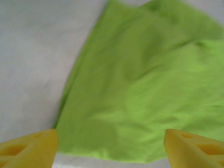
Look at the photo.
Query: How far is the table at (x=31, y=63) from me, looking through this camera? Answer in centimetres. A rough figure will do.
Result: The depth is 21 centimetres.
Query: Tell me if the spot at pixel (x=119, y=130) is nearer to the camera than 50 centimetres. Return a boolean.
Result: true
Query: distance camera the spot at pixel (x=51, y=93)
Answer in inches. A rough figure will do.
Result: Maybe 9 inches.
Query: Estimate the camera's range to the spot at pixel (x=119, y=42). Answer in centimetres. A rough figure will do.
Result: Maybe 26 centimetres.
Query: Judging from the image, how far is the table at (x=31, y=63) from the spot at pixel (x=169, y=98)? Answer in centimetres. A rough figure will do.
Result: It comes to 25 centimetres.
